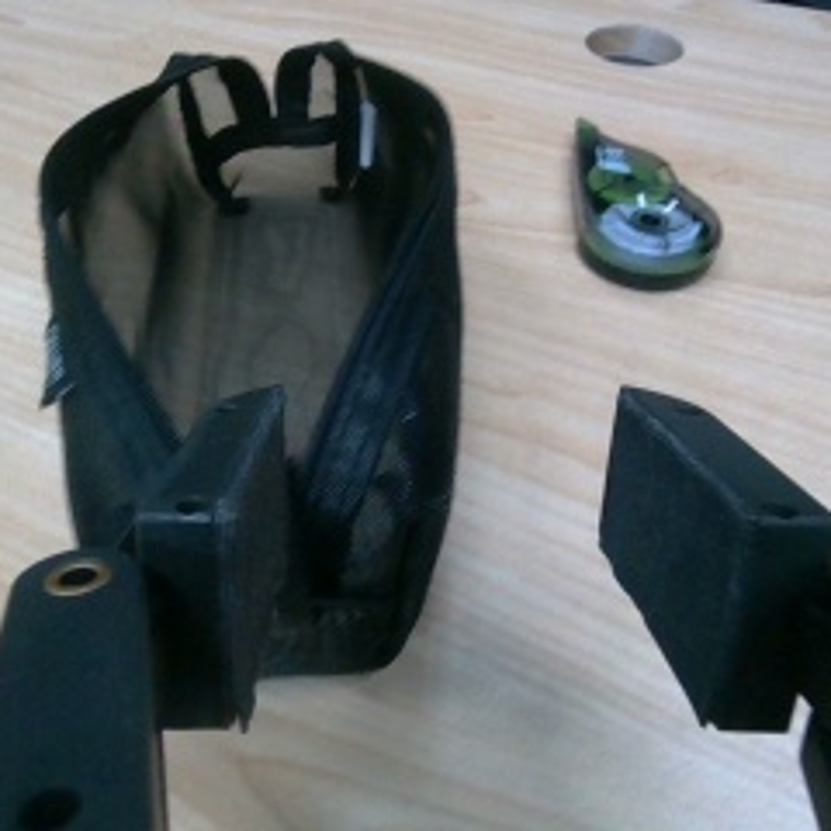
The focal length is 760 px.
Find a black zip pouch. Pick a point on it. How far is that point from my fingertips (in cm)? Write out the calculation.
Where the fingertips would meet: at (432, 458), depth: about 11.2 cm
Black zip pouch: at (247, 209), depth: about 29.6 cm
Forward = object depth - fingertip depth = 29.6 - 11.2 = 18.4 cm
Right of the fingertips: about -5.8 cm
Down from the fingertips: about -8.7 cm
Distance = sqrt(forward^2 + right^2 + down^2) = sqrt(18.4^2 + (-5.8)^2 + (-8.7)^2) = 21.2 cm
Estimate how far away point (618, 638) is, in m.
0.181
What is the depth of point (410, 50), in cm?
38.9
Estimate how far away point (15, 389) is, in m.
0.238
